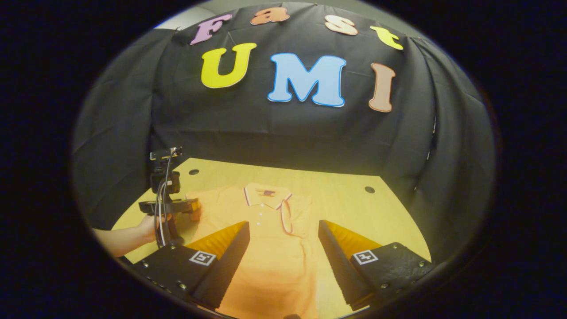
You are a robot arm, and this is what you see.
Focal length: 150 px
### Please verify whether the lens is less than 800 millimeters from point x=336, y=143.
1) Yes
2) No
1

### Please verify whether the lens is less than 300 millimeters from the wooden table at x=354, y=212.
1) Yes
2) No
2

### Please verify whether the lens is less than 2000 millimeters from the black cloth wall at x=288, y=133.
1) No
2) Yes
2

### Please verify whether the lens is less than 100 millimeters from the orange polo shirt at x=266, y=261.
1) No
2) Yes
1

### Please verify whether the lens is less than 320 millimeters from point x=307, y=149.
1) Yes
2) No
2

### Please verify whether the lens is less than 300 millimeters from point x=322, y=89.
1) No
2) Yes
1

